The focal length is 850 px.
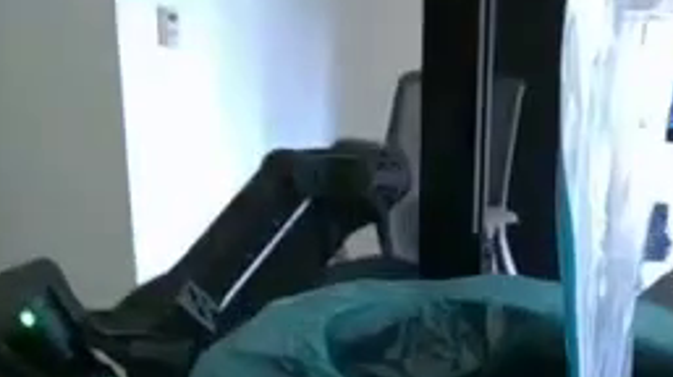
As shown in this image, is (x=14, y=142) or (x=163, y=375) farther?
(x=14, y=142)

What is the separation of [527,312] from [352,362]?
0.085 meters

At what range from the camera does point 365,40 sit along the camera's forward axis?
126.89 inches

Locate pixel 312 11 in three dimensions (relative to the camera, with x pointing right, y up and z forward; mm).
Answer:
(-62, 592, 3039)

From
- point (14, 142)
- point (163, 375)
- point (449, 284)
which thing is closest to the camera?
point (449, 284)

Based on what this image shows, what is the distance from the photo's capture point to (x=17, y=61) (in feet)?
9.108

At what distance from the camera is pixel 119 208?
2691 mm

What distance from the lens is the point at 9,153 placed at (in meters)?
2.884

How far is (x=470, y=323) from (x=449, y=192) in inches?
5.53

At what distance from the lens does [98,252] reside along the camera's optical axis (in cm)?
278.4

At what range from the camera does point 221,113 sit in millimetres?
2834

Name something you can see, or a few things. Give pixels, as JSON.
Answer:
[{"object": "clear plastic wrapper", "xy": [600, 129]}]

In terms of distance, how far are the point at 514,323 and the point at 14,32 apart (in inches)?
102.90

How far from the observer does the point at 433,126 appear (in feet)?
1.717

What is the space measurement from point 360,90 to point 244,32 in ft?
1.804

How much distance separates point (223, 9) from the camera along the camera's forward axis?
278.5cm

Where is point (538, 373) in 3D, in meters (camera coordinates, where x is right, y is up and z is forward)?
(0.092, -0.085, 0.377)
